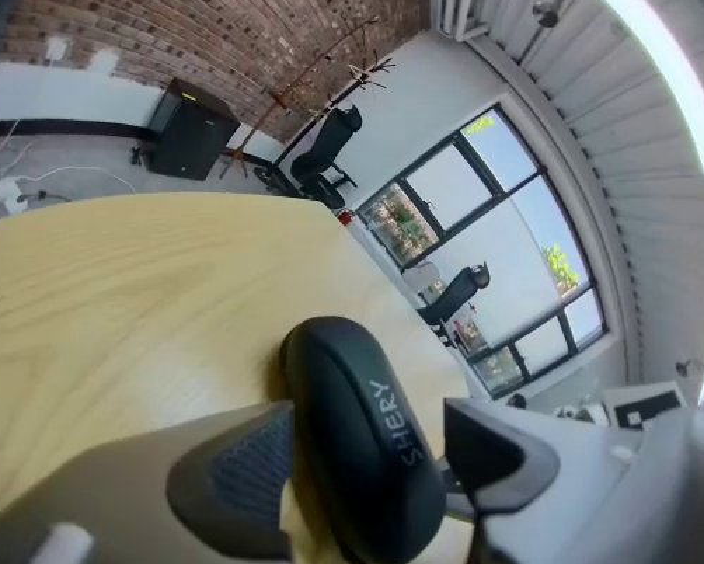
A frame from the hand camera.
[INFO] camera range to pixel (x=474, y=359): 2.46 meters.
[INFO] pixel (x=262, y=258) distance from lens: 0.21 meters.
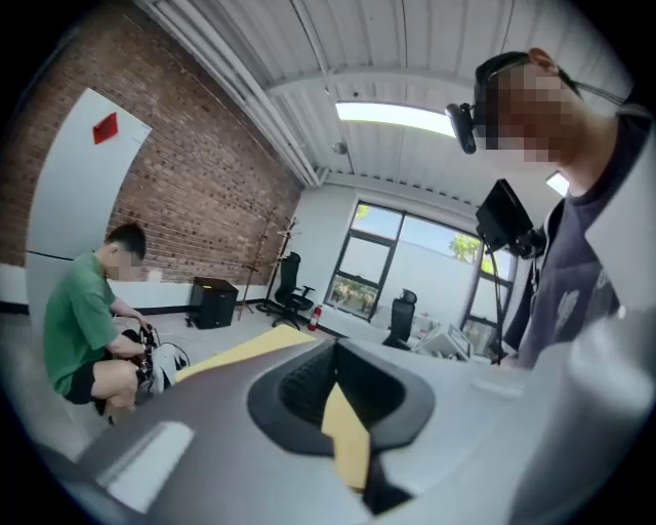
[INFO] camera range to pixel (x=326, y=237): 2.77 meters.
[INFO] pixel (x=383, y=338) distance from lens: 2.29 meters.
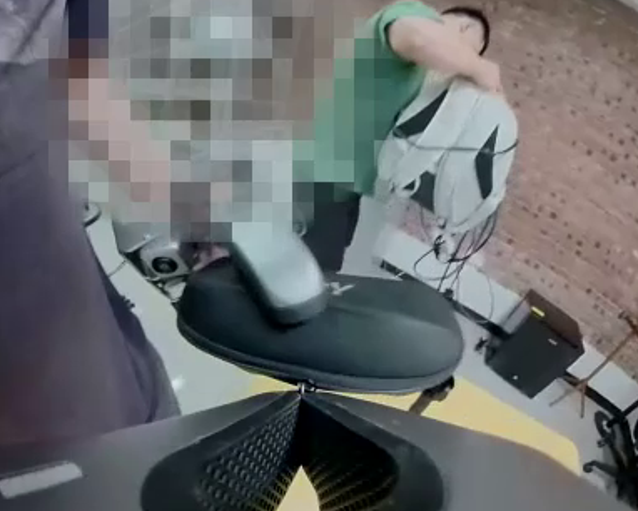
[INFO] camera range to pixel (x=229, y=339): 0.09 meters.
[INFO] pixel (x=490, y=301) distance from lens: 1.71 meters.
